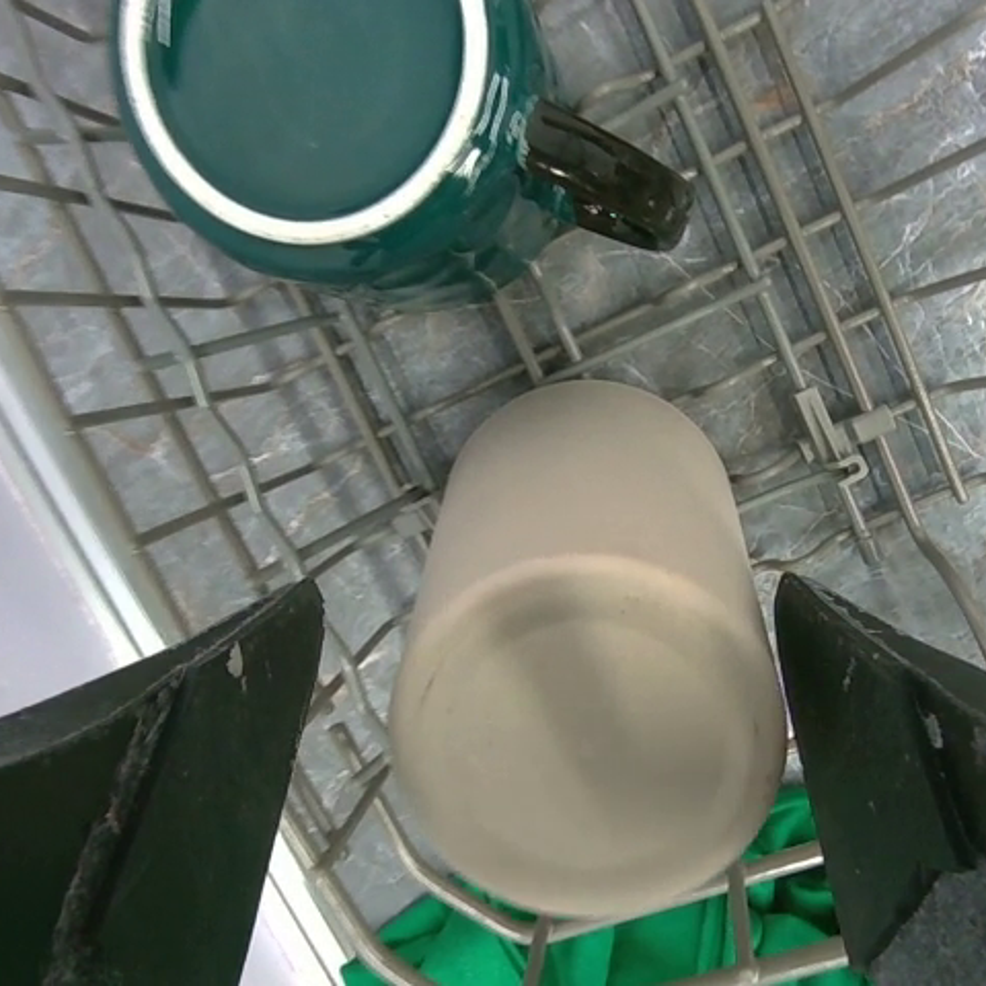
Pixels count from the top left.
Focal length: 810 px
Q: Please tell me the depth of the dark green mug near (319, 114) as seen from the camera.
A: It's 14.8 cm away.
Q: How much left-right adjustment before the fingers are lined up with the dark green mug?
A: I'd say 4.2 cm left.
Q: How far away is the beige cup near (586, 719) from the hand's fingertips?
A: approx 3.6 cm
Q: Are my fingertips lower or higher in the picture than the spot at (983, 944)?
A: In the picture, the fingertips appear higher than the spot at (983, 944).
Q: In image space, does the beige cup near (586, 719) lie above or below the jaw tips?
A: In the image, the beige cup near (586, 719) is below the jaw tips.
